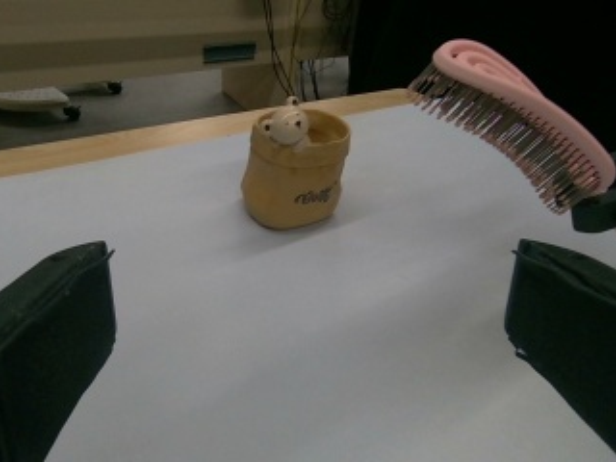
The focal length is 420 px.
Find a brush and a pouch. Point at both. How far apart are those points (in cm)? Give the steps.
Brush: at (511, 120), depth ~ 20.5 cm
Pouch: at (295, 174), depth ~ 31.5 cm
Gap in the image plane ~ 10.0 cm
Depth gap = 31.5 - 20.5 = 11.0 cm
Total distance = sqrt(gap in the image plane**2 + depth gap**2) = sqrt(10.0**2 + 11.0**2) = 14.9 cm
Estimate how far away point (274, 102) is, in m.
1.841
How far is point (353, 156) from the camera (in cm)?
46.3
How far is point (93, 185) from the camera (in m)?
0.378
